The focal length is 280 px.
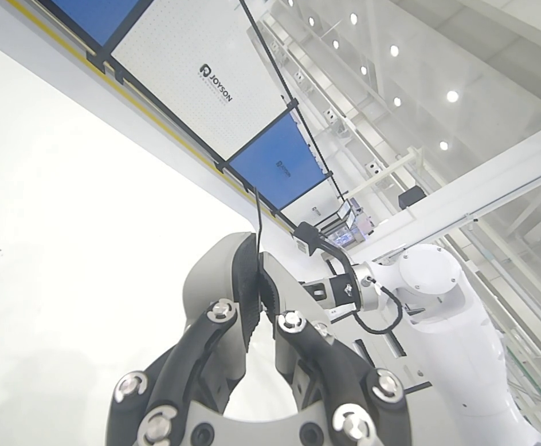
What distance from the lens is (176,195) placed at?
0.51 m

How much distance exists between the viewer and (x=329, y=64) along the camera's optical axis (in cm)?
596.3

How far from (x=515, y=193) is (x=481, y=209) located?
1.183 ft

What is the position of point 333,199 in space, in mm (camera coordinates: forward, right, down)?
(3522, 835, -298)

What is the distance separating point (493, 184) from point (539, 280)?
2107mm

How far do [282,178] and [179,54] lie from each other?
1523 millimetres

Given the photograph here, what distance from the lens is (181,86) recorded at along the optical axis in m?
2.05

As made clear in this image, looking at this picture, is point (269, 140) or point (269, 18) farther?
point (269, 18)

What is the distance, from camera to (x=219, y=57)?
6.555ft

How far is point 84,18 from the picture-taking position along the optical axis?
1.66 metres

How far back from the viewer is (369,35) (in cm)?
498.4

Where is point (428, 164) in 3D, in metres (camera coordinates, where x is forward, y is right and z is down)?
(5.118, 2.947, -1.071)

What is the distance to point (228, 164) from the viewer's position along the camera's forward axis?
2.69 m

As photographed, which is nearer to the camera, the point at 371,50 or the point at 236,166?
the point at 236,166

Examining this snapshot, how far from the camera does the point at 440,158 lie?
4856mm

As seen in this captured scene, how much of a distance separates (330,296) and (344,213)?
3344mm

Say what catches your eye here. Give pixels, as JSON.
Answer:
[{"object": "thin black zip tie", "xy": [259, 214]}]

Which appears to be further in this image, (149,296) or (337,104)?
(337,104)
